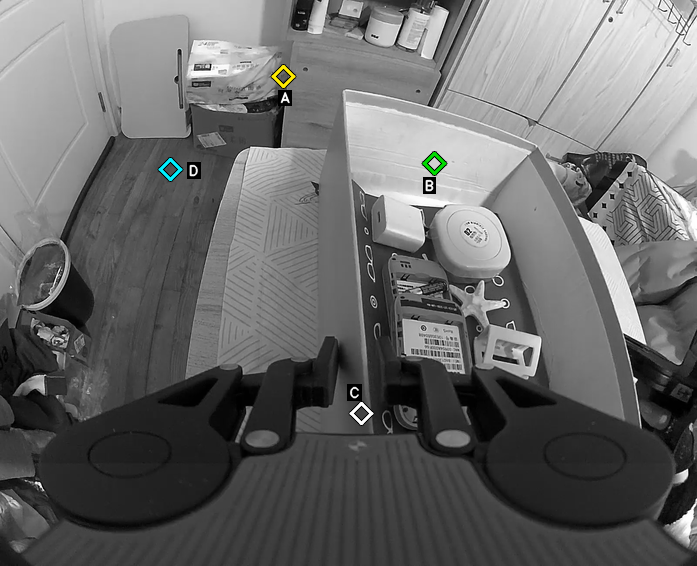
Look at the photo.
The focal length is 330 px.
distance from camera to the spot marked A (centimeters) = 99
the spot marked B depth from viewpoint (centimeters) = 30
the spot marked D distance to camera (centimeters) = 117
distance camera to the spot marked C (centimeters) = 12
